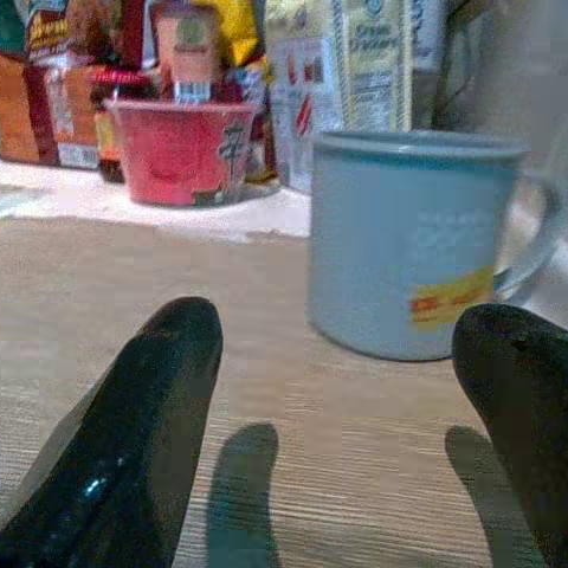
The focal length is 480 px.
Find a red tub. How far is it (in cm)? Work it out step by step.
Position in the image: (184, 150)
Edges: (122, 151), (246, 156)
Size in the image = sqrt((246 - 122)**2 + (156 - 151)**2) = 124 px
True size ~ 10.4 cm
Depth = focal length * true size / size in the image = 480 * 10.4 / 124 = 40.3 cm
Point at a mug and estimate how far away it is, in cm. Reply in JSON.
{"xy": [411, 206], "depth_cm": 16.0}
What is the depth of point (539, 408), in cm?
7.3
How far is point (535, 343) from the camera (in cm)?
7.8
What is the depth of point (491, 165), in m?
0.15
